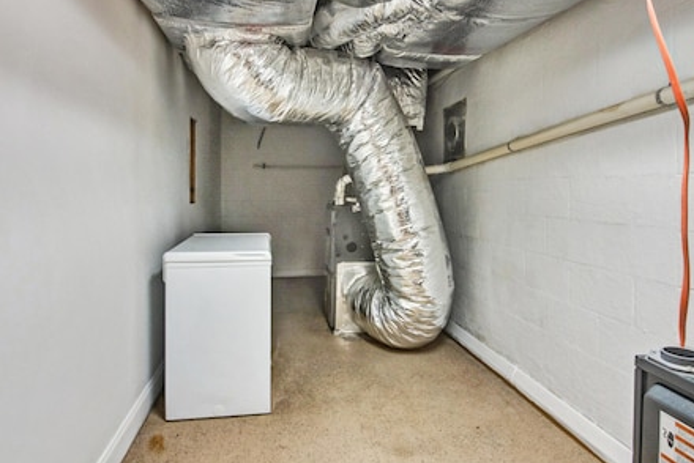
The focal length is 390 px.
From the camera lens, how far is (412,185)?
95.2 inches

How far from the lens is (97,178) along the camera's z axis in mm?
1310

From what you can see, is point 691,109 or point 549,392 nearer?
point 691,109

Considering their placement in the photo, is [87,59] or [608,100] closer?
[87,59]

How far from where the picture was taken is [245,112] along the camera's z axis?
7.11ft

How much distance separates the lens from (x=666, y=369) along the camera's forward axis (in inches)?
27.0

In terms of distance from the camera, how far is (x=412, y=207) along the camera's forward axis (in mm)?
2399

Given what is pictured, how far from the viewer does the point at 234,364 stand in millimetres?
1891

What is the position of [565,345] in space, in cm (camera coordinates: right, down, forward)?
(98, 50, 184)

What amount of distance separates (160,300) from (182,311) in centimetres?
31

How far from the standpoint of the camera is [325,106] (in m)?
2.23

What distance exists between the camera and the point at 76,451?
1.25m

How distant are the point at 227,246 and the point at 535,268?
1.58m

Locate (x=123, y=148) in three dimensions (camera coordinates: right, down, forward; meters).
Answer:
(-0.89, -0.34, 1.53)

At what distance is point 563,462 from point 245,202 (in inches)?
140

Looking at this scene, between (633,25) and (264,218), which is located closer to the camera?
(633,25)

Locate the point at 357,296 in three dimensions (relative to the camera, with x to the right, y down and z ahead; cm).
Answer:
(7, 44, 281)

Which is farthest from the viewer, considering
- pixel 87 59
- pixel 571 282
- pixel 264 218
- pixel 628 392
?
pixel 264 218

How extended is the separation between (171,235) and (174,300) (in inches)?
24.0

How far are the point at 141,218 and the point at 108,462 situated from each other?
0.93 meters

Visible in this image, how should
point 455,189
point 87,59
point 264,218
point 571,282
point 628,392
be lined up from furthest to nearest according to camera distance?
point 264,218 > point 455,189 > point 571,282 > point 628,392 > point 87,59

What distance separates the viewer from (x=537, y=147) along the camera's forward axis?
1.95 meters

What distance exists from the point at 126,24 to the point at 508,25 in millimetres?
1691
